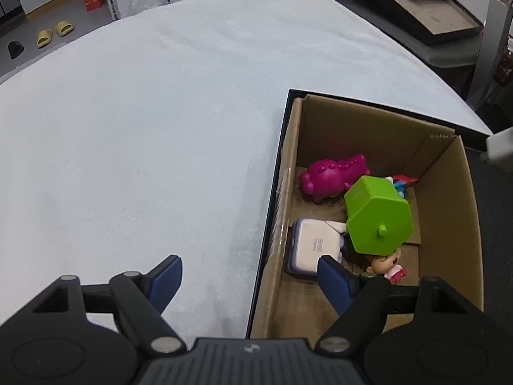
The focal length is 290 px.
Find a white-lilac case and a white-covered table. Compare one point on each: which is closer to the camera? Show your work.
White-lilac case: pixel (314, 243), depth ≈ 19.6 cm
White-covered table: pixel (138, 127), depth ≈ 31.6 cm
Compare the depths: 19.6 < 31.6
Closer: white-lilac case
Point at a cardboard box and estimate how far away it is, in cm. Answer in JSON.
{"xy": [444, 204], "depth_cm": 20.4}
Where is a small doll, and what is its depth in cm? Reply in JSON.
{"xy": [386, 265], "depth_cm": 20.2}
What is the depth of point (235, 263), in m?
0.237
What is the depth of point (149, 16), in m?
0.463
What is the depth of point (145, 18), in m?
0.458
